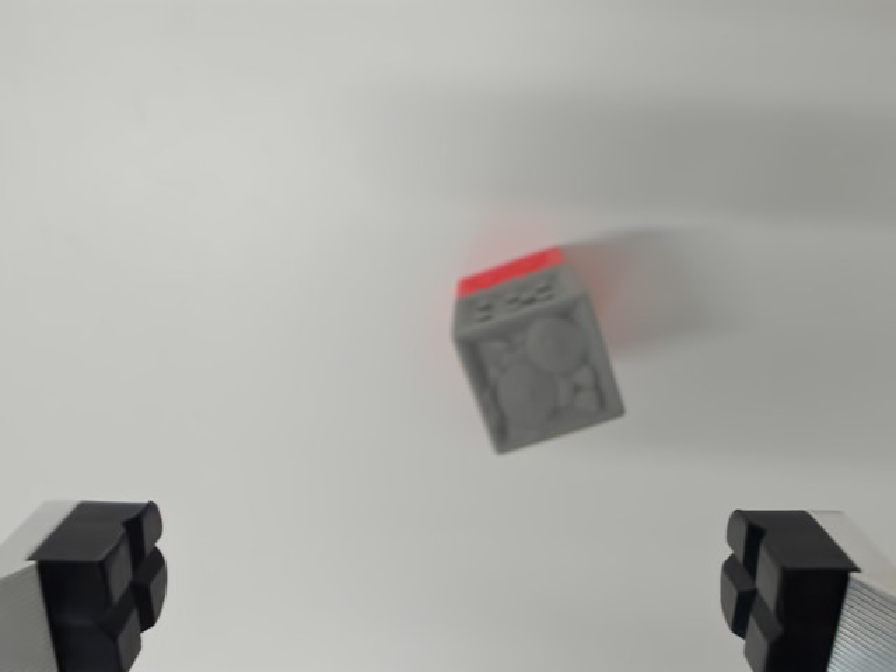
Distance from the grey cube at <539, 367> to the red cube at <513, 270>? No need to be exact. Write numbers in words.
Nine centimetres.
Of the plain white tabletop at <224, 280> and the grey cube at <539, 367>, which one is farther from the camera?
The plain white tabletop.
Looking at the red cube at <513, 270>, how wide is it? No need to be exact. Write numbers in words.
Five centimetres.
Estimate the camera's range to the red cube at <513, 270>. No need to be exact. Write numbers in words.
Thirty-five centimetres.
